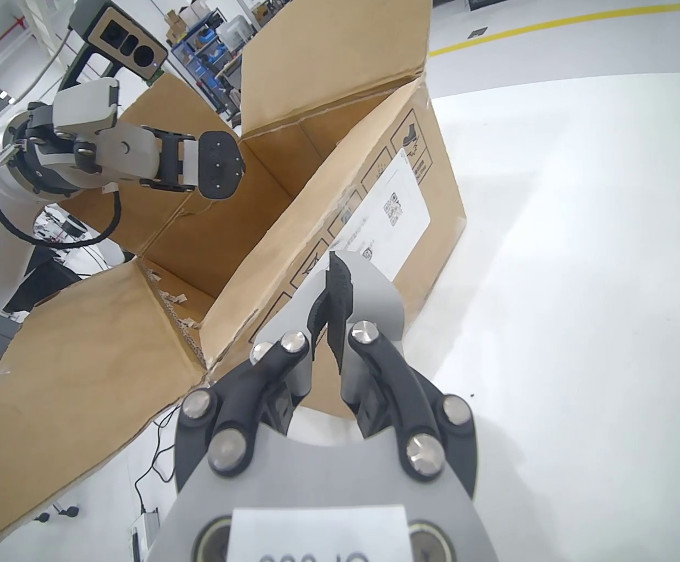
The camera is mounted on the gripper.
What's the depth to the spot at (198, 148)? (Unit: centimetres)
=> 21.5 cm.
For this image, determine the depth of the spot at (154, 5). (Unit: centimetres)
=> 408.1 cm.
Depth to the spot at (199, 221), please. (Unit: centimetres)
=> 35.3 cm.
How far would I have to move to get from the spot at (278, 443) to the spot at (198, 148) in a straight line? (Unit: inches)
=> 9.5 in.
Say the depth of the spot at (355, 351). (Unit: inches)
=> 3.2 in.
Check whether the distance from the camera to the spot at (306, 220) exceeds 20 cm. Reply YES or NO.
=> NO.
